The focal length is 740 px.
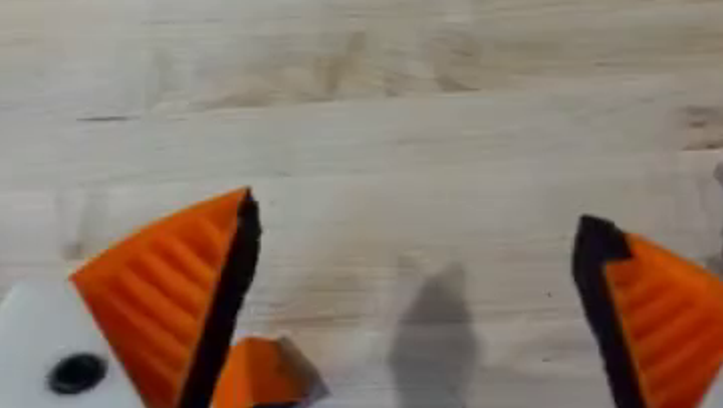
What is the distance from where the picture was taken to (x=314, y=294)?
426mm

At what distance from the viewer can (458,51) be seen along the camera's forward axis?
44.4 centimetres

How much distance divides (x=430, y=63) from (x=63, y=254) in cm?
25.3

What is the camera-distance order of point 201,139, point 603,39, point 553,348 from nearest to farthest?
point 553,348, point 603,39, point 201,139

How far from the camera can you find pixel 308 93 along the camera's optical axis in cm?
45.6

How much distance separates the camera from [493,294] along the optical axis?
40.6 cm

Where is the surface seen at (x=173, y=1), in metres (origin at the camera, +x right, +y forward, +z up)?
(-0.123, 0.489, 0.134)

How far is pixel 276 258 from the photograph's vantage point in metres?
0.435

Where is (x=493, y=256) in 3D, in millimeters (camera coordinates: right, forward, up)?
(74, 411, -29)

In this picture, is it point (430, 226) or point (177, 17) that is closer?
point (430, 226)

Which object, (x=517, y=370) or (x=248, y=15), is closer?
(x=517, y=370)

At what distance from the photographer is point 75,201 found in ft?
1.536

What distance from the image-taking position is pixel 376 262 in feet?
1.389

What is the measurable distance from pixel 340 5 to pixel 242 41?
2.64 inches

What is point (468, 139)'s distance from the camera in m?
0.430

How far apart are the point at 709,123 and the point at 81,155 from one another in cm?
38.1

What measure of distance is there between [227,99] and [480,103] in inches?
6.22

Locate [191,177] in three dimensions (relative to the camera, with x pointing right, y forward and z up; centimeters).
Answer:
(-10.3, 45.7, 1.6)

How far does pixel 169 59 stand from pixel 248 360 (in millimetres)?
219

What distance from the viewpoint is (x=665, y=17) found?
0.424 metres

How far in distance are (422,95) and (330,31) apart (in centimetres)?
7.4

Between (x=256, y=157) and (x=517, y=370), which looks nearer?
(x=517, y=370)

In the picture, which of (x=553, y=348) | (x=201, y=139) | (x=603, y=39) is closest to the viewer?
(x=553, y=348)
